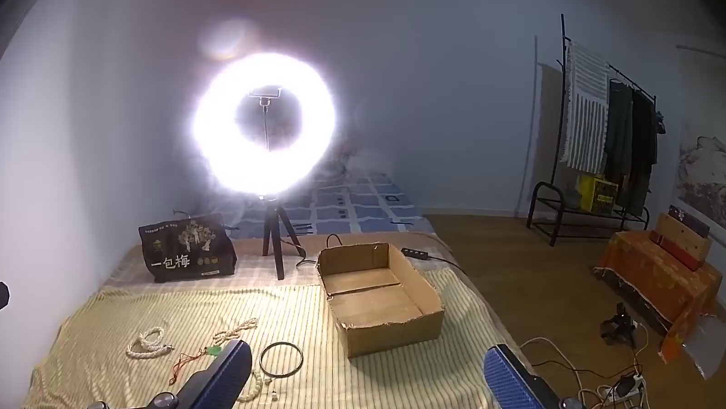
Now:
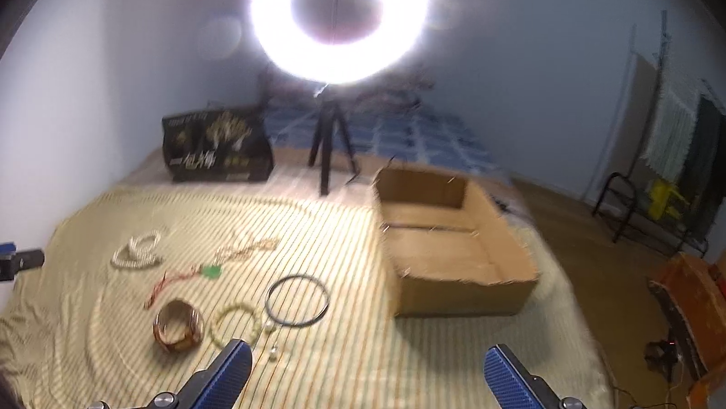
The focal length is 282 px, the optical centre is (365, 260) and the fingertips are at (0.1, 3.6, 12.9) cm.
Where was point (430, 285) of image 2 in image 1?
[366, 331]
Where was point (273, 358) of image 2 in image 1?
[275, 399]
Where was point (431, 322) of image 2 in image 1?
[375, 356]
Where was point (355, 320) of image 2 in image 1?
[323, 364]
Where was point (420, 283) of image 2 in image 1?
[359, 331]
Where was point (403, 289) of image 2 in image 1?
[349, 338]
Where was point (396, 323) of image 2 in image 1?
[351, 361]
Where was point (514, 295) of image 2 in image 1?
[431, 324]
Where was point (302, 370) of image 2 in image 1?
[296, 402]
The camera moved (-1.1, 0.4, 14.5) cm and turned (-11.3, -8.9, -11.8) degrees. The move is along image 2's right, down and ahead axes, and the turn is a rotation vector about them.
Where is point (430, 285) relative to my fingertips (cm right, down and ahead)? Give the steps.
Same point in image 1: (366, 331)
Lens distortion: too large to triangulate
Depth ≈ 25.1 cm
Right of the camera = (x − centre x) × depth ÷ focal length = (430 − 365) × 25.1 ÷ 282 = 5.8 cm
Down from the camera = (y − centre y) × depth ÷ focal length = (285 − 260) × 25.1 ÷ 282 = 2.2 cm
From the fingertips = (right, down, depth) − fingertips = (5.8, 2.2, 25.1) − (0.1, 3.6, 12.9) = (5.7, -1.4, 12.2) cm
Would the fingertips close on that exact spot? no
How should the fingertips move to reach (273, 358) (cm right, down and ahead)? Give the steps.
Same point in image 1: (275, 399)
Lens distortion: too large to triangulate
Depth ≈ 24.3 cm
Right of the camera ≈ -8.6 cm
Down from the camera ≈ 9.2 cm
From the fingertips = (right, down, depth) − fingertips = (-8.6, 9.2, 24.3) − (0.1, 3.6, 12.9) = (-8.7, 5.6, 11.4) cm
Would the fingertips close on that exact spot? no
